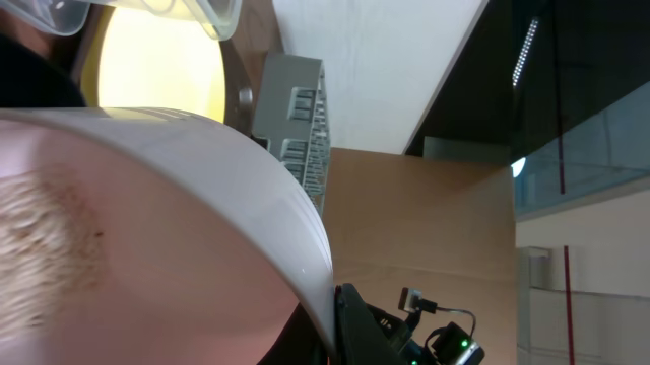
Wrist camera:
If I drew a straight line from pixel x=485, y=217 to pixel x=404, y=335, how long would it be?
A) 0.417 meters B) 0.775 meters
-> B
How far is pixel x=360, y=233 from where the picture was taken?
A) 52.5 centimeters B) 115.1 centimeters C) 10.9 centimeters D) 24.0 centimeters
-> B
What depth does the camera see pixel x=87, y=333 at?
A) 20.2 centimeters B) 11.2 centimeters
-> B
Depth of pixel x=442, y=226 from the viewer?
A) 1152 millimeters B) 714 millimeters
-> A
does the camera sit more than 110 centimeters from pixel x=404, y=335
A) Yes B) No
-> B
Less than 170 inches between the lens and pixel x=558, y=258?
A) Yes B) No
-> A
